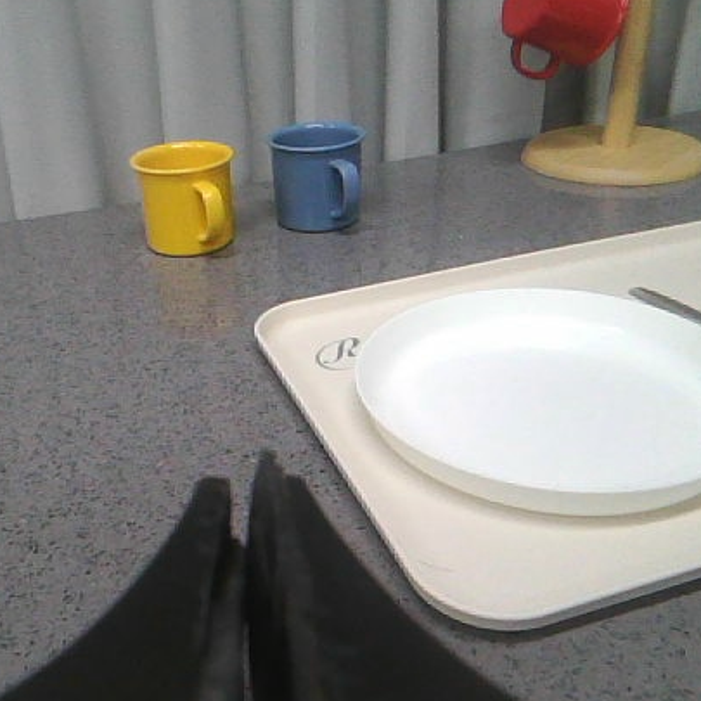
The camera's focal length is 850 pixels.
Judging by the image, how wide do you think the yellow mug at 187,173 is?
Roughly 2.6 inches
